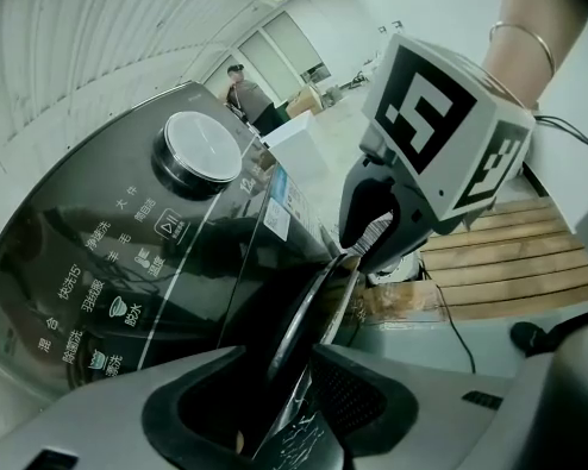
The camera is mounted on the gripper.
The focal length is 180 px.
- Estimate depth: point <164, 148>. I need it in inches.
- 3.8 inches
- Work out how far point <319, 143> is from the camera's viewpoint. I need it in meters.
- 2.207 meters
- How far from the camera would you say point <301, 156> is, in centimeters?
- 220.1 centimeters
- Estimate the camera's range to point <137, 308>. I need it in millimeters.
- 66 millimeters
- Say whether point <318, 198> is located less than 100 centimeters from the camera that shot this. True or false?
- False
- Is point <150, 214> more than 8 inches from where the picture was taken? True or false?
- False
